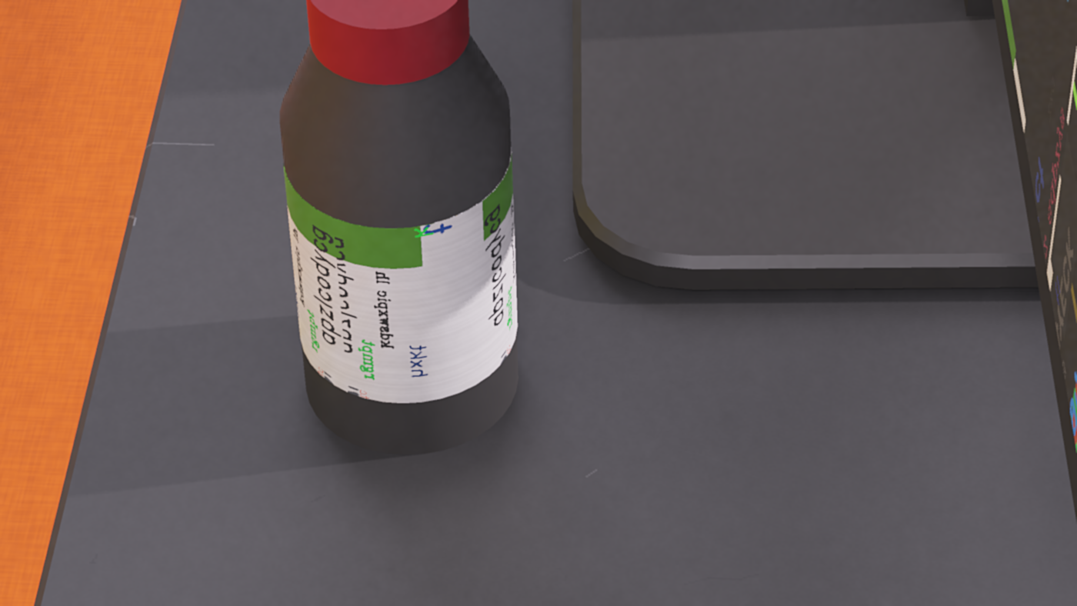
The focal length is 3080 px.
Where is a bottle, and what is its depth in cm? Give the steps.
Pixel: (401, 224)
Edges: (290, 229), (513, 222)
Span in the image = √((513 - 290)² + (229 - 222)²) = 223 px
Real span ≈ 4.3 cm
Depth = focal length · real span / span in the image = 3080 · 4.3 / 223 = 59.4 cm
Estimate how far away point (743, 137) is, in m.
0.68
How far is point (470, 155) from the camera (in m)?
0.58
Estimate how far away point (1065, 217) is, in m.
0.50
